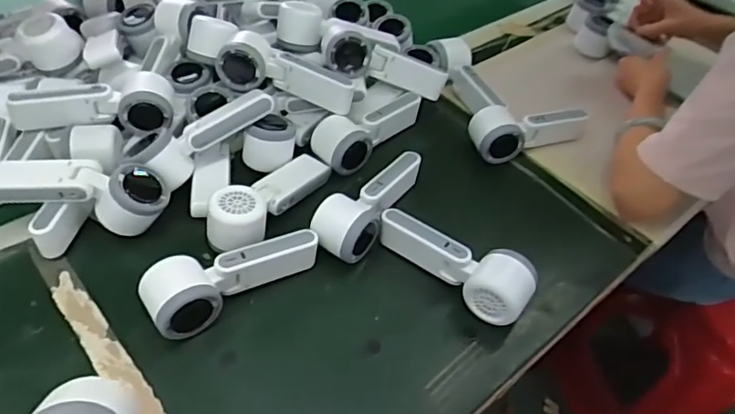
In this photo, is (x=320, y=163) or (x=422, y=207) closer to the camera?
(x=320, y=163)

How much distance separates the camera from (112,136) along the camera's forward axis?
1.993ft

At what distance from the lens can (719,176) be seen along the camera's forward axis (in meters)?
0.60

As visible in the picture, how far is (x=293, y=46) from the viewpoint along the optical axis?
74.9 centimetres

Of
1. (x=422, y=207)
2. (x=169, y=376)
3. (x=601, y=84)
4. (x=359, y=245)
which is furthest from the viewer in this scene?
(x=601, y=84)

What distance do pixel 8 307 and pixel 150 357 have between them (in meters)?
0.14

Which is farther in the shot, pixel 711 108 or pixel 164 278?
pixel 711 108

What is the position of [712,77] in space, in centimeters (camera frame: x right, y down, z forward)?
(36.3, -13.7, 58.7)

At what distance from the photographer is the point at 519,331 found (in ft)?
1.78

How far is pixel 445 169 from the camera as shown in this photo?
2.392 ft

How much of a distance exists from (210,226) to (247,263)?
0.07 m

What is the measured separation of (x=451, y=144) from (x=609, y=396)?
2.165 ft

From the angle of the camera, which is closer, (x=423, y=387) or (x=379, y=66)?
(x=423, y=387)

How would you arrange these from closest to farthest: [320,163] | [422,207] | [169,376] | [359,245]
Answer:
[169,376], [359,245], [320,163], [422,207]

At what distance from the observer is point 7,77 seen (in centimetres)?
66.5

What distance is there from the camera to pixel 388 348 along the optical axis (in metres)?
0.52

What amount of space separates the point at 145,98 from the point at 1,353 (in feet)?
0.95

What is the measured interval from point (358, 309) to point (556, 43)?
2.063 feet

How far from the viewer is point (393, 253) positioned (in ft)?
1.98

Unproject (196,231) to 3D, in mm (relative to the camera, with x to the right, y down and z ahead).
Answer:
(-180, 25, 587)

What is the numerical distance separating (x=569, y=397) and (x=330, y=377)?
927 mm

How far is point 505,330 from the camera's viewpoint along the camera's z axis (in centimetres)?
54.3

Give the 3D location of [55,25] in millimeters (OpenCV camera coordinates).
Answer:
(-365, -213, 653)
